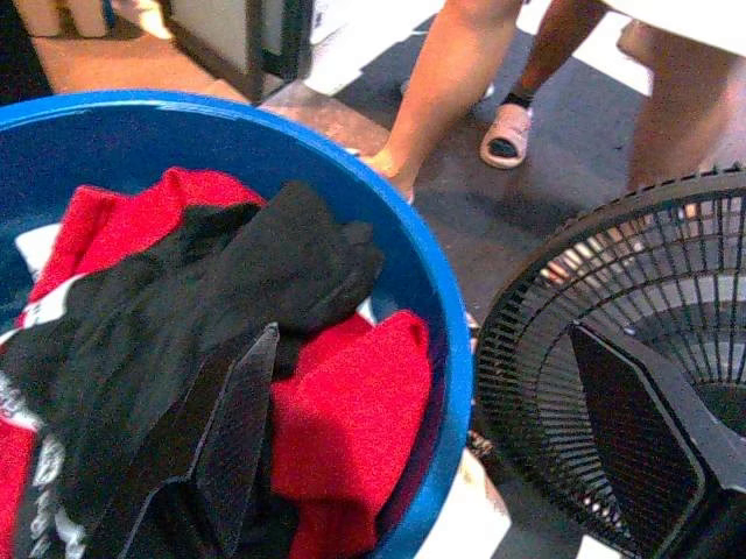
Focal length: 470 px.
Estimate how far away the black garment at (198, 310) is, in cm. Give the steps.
True size: about 16.9 cm
Endpoints: (53, 433), (324, 205)
Size in pixels = sqrt((324 - 53)^2 + (433 - 205)^2) = 354 px
Depth = focal length * true size / size in pixels = 470 * 16.9 / 354 = 22.4 cm
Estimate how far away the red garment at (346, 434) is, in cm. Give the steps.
True size: about 6.8 cm
Endpoints: (274, 434), (415, 434)
Size in pixels = 415 - 274 = 141 px
Depth = focal length * true size / size in pixels = 470 * 6.8 / 141 = 22.7 cm
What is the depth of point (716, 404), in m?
0.287
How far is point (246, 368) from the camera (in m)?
0.091
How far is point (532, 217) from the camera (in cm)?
99.4
